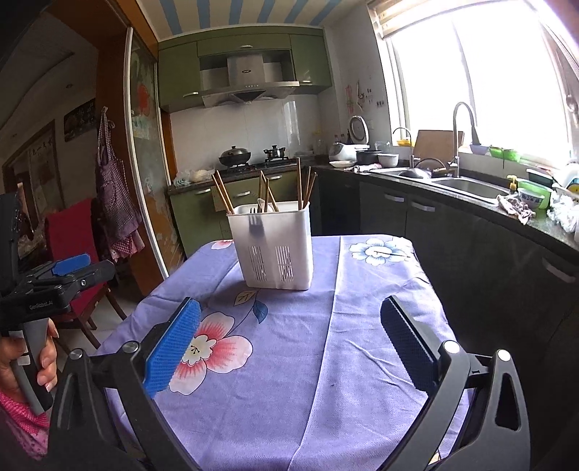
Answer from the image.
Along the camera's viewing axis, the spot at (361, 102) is 1.72 meters out.
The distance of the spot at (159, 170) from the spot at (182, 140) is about 0.63 meters.
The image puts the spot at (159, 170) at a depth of 1.67 meters.
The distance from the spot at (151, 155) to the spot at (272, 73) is 1.66 meters.
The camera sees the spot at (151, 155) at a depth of 1.47 meters.
